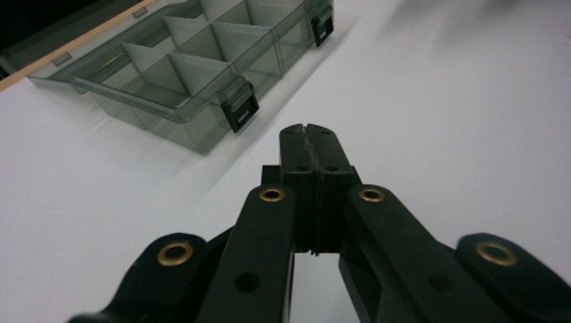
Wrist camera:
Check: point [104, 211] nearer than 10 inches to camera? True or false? True.
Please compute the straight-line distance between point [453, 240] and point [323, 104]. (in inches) About 4.8 inches.
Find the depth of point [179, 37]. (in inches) About 10.8 inches.
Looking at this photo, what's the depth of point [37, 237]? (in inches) About 7.0 inches.
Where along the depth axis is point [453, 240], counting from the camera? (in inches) About 5.3 inches.
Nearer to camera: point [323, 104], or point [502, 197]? Point [502, 197].
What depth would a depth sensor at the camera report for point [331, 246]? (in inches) About 3.5 inches.
